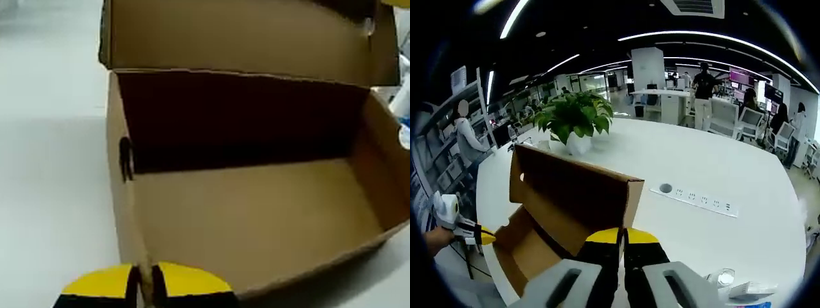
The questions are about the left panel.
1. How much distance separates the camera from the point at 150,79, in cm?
20 centimeters.
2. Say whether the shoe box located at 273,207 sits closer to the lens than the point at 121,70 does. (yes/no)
No.
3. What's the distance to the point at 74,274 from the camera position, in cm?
18 centimeters.
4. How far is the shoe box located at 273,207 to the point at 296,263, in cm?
5 centimeters.
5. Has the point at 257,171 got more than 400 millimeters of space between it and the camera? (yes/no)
No.
